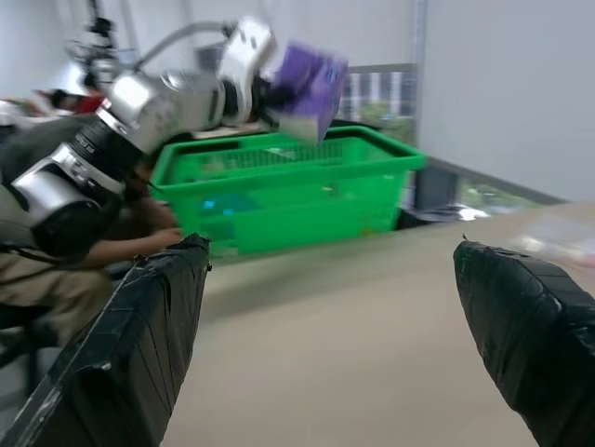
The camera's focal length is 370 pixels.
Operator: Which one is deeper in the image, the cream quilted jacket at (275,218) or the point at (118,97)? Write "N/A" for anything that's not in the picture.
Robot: N/A
